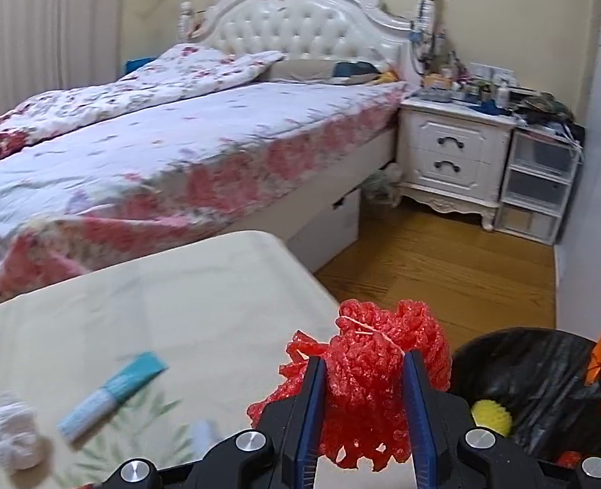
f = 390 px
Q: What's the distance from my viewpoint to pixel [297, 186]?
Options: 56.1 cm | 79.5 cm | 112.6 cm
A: 112.6 cm
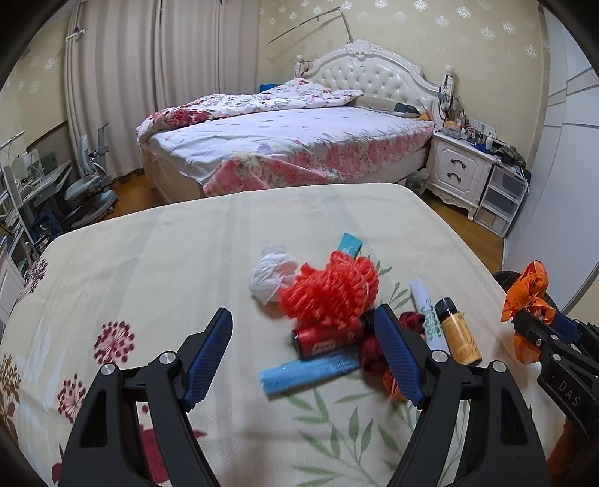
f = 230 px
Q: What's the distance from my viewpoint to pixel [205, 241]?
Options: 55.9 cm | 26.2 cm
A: 26.2 cm
